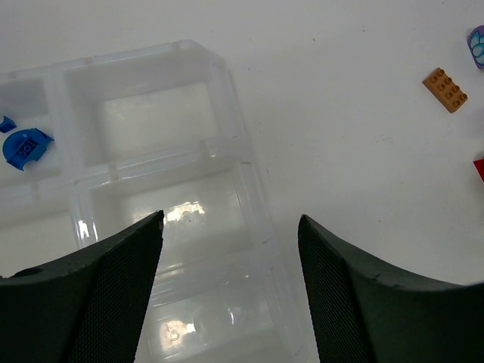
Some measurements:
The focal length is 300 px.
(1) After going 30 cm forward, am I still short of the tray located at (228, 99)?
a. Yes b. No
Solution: b
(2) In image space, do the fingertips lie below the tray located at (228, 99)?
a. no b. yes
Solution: b
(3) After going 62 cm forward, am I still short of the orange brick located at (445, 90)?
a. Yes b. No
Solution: b
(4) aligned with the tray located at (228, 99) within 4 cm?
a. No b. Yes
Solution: a
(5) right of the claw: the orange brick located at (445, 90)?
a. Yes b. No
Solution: a
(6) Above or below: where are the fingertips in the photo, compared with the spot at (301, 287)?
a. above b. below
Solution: a
